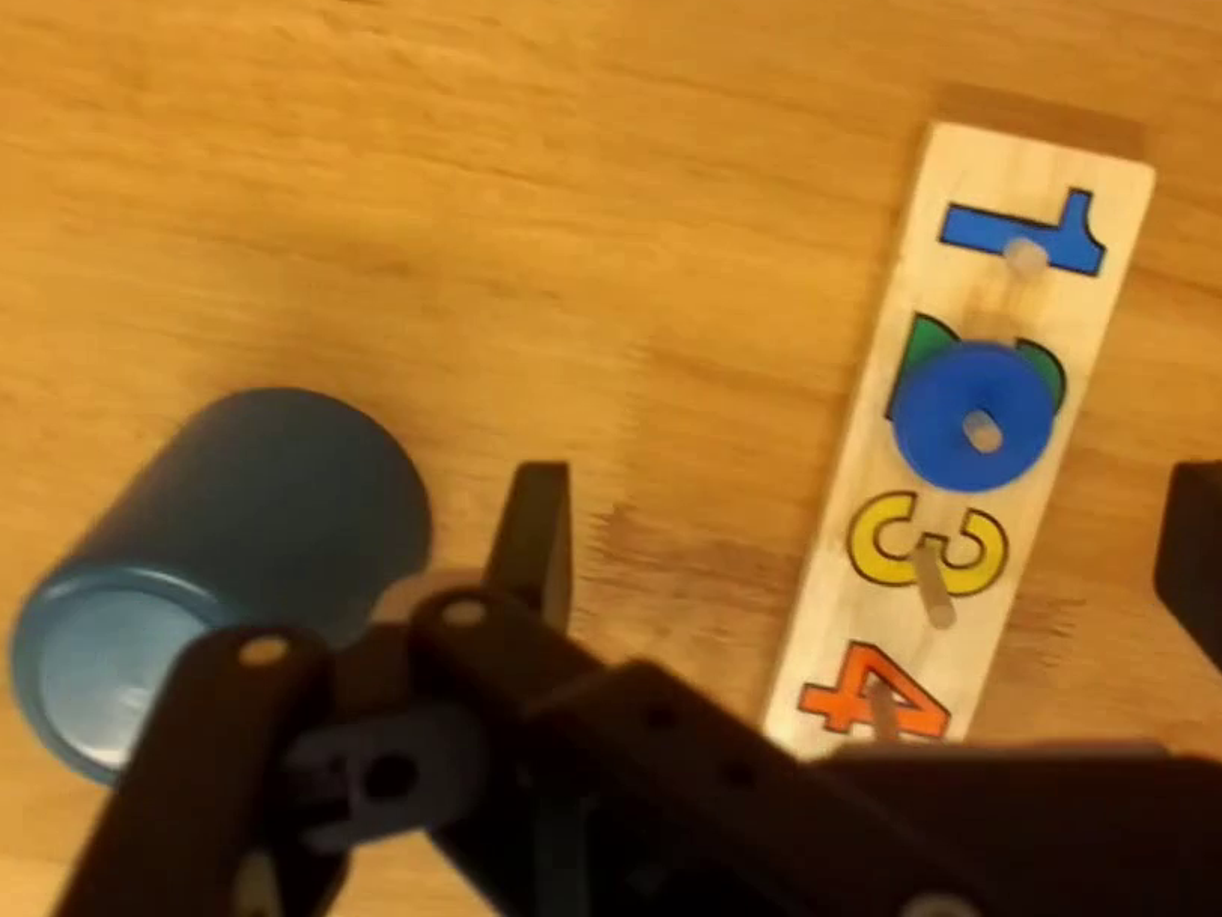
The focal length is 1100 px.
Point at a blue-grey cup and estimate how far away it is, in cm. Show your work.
Position in the image: (267, 511)
Edges: (47, 747), (377, 425)
Apparent size = √((377 − 47)² + (747 − 425)²) = 461 px
True size ≈ 10.8 cm
Depth = focal length × true size ÷ apparent size = 1100 × 10.8 ÷ 461 = 25.8 cm
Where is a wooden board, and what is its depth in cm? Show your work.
Position in the image: (1012, 155)
Edges: (845, 421), (1054, 483)
Apparent size = √((1054 − 845)² + (483 − 421)²) = 218 px
True size ≈ 5.7 cm
Depth = focal length × true size ÷ apparent size = 1100 × 5.7 ÷ 218 = 28.8 cm
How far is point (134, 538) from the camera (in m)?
0.218
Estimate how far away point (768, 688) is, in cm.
31.5
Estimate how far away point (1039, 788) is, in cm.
9.2
